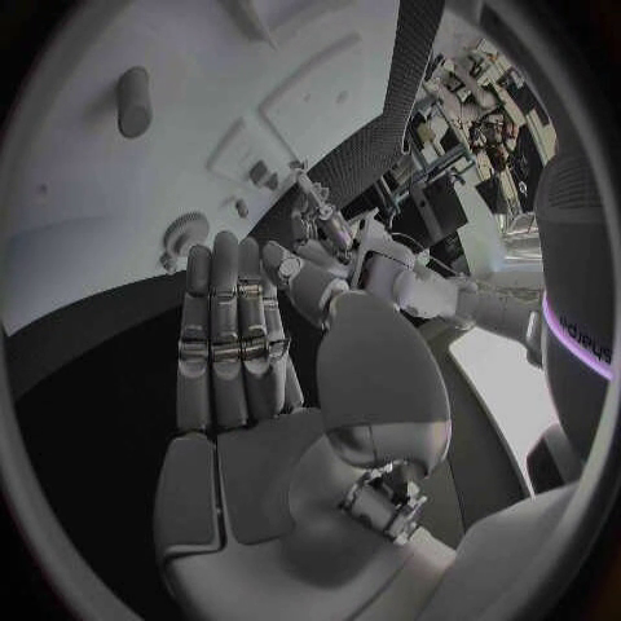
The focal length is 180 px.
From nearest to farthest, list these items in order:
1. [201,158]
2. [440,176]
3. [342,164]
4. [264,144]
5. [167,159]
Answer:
[167,159]
[201,158]
[264,144]
[342,164]
[440,176]

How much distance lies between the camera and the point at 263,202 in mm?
272

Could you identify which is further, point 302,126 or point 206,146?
point 302,126

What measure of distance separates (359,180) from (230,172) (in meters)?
0.440

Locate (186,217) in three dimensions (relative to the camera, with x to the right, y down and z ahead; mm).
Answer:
(-134, -83, 162)

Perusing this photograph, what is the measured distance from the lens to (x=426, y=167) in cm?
82.2

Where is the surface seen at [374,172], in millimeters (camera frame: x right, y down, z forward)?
(225, -354, 474)

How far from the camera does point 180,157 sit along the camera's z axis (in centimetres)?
10.2

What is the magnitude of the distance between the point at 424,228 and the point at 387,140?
0.927 m

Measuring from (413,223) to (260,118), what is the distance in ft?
4.151

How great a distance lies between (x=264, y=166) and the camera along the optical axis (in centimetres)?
16.8

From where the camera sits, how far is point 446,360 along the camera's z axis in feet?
7.494

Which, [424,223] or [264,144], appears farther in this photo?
[424,223]

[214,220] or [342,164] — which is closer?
[214,220]

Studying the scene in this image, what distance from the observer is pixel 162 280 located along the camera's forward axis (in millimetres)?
229

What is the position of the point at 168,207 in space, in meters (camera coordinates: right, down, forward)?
(-0.137, -0.082, 0.134)

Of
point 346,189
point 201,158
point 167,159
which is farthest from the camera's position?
point 346,189

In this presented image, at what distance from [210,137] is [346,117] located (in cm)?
18.1

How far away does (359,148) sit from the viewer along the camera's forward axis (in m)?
0.288

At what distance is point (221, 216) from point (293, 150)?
0.398ft

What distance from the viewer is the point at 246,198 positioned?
0.745ft

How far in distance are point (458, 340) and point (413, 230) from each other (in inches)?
88.97

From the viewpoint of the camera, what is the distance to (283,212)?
370 millimetres
